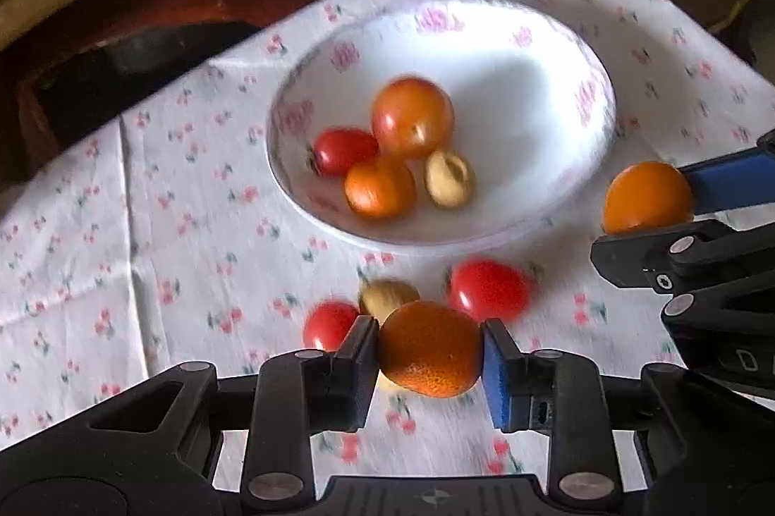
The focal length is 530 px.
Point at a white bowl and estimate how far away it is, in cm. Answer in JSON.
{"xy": [527, 87], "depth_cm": 29.1}
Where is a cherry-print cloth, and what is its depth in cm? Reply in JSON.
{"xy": [155, 246], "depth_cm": 26.6}
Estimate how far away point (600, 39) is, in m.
0.322
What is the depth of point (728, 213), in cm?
23.6
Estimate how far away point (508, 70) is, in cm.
30.0
